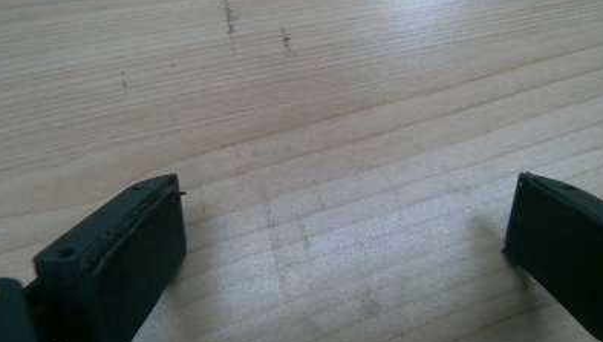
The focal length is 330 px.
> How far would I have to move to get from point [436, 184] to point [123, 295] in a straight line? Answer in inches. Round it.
4
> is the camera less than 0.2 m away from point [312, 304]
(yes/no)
Yes
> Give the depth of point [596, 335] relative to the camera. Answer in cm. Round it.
6
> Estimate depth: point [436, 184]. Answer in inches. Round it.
4
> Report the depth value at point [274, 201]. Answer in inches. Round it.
4
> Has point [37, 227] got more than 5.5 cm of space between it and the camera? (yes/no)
Yes
